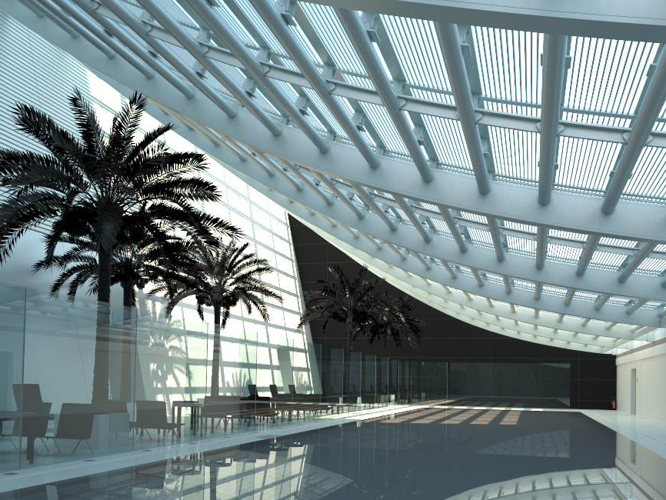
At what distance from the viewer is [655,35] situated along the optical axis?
487cm

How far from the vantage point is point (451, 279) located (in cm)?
2315

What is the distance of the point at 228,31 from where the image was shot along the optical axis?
326 inches

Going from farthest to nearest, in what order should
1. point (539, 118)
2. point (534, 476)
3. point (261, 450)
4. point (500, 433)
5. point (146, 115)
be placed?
point (146, 115) > point (500, 433) > point (261, 450) > point (534, 476) > point (539, 118)

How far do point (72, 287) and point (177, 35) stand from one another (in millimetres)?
11285

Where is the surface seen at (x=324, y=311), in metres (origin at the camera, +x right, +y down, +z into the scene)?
(-0.40, 2.78, 30.04)

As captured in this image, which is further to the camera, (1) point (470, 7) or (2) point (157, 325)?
(2) point (157, 325)

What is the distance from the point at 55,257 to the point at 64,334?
9.55 m

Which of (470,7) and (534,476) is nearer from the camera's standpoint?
(470,7)

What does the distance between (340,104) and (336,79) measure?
1.04 ft

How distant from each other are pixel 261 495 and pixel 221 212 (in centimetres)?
2795

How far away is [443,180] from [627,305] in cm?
1303

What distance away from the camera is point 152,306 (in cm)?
2573

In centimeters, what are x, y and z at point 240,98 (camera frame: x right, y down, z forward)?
(-142, -227, 1087)

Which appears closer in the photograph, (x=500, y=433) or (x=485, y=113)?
(x=485, y=113)

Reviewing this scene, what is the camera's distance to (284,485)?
28.0ft

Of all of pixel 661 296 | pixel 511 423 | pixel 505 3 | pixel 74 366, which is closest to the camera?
pixel 505 3

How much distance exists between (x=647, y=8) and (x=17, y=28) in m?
22.4

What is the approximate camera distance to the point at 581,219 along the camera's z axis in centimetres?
1058

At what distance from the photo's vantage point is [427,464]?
1111 centimetres

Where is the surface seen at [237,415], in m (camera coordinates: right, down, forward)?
(-2.40, 4.10, 16.39)

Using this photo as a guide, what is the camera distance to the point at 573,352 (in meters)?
39.0

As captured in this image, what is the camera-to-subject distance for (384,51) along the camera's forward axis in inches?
316
